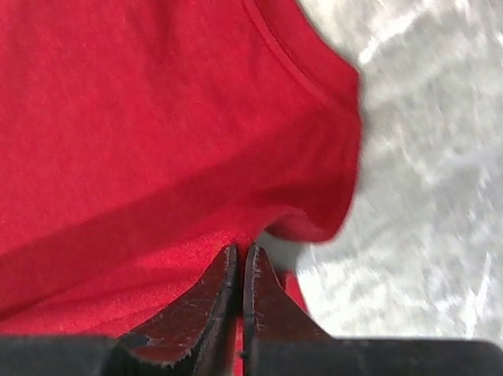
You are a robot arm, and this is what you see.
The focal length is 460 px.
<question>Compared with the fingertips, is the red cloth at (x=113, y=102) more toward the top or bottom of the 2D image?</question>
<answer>Top</answer>
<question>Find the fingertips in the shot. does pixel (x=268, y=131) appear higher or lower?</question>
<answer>Higher</answer>
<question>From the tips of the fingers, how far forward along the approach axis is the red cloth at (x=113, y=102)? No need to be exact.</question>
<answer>Around 13 centimeters</answer>
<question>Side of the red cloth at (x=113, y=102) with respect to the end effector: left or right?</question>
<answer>Left</answer>
